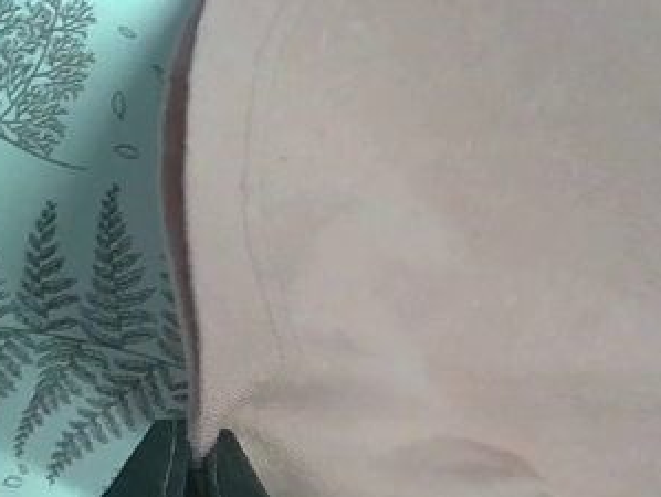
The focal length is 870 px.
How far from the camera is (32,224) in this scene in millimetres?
219

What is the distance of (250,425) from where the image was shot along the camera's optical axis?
241mm

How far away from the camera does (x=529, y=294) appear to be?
29.5 cm

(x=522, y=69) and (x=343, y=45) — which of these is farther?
(x=522, y=69)

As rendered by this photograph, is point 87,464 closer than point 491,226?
Yes

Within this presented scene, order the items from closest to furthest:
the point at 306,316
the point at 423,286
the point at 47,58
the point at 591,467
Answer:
the point at 47,58, the point at 306,316, the point at 423,286, the point at 591,467

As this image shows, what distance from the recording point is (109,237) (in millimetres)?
229

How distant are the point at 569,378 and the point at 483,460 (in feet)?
0.139

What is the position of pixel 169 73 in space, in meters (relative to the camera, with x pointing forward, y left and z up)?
(0.231, 0.043, 0.046)

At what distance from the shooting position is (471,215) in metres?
0.284

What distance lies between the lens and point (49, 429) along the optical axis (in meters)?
0.226

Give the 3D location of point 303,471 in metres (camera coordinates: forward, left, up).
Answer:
(0.250, 0.008, -0.065)

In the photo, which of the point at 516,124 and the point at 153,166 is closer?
the point at 153,166

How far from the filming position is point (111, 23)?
0.737 feet

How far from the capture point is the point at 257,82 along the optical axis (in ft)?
0.808

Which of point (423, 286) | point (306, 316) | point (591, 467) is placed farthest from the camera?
point (591, 467)

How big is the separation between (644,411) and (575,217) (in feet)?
0.258

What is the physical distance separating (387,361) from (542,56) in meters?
0.107

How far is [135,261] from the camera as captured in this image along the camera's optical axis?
0.233 meters

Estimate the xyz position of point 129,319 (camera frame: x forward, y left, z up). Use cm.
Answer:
(23.4, 5.5, -1.9)

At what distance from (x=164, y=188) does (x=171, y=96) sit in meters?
0.025

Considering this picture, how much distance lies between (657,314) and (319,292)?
0.444 feet

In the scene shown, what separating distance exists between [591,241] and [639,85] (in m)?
0.053
